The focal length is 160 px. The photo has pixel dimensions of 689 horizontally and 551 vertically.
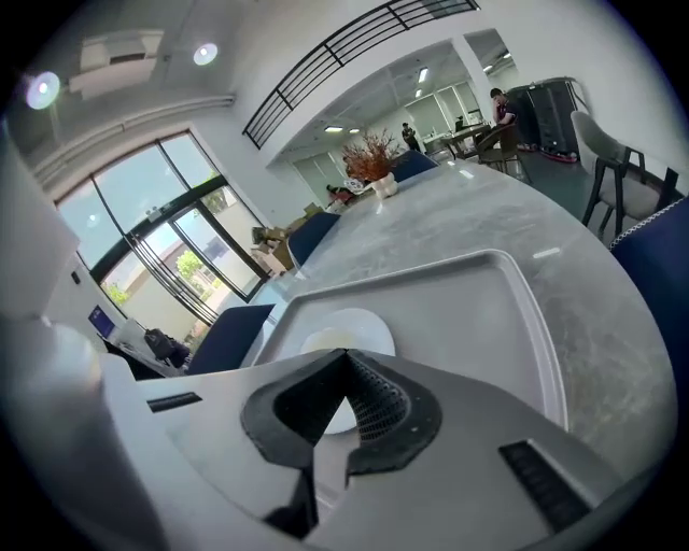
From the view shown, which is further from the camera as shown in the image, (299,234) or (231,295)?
(231,295)

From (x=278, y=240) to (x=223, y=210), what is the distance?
1.633 meters

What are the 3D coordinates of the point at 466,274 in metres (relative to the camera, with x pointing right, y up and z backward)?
(0.156, -0.006, -0.183)

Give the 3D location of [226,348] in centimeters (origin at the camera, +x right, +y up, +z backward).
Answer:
(-35.0, -22.6, -38.2)

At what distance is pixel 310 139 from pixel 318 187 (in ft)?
5.290

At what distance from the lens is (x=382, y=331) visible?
19.3 cm

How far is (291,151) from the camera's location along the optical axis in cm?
428.9

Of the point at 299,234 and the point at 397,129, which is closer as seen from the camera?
the point at 299,234

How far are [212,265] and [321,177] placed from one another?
4549mm

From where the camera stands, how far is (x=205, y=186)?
9.279ft

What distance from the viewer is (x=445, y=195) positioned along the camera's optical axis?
1.300ft

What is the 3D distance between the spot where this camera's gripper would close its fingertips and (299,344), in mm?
202

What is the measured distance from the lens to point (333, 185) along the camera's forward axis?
18.694ft

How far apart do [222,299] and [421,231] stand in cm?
383.5

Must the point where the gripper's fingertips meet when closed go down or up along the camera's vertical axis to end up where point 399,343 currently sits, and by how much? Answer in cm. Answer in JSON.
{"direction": "down", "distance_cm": 3.4}

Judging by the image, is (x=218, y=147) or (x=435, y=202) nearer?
(x=435, y=202)

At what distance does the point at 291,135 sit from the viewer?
10.775ft

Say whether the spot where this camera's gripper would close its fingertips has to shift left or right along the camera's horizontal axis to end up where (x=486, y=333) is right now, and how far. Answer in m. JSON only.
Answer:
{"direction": "right", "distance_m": 0.144}

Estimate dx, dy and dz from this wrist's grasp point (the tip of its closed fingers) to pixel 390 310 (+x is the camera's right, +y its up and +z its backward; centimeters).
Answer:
(6.8, -0.3, -11.3)

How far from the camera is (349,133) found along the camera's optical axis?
15.048ft

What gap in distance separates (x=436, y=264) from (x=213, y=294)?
386.7 centimetres

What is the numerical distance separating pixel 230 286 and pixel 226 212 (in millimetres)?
1780

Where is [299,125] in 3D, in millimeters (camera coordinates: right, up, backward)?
(-1137, 3510, -3061)

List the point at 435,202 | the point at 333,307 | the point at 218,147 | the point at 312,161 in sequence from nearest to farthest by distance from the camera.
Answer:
the point at 333,307 → the point at 435,202 → the point at 218,147 → the point at 312,161

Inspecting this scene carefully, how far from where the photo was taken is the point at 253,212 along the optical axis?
3790mm

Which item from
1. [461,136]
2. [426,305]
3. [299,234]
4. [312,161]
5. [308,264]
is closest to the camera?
[426,305]

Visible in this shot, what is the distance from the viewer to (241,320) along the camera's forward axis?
18.47 inches
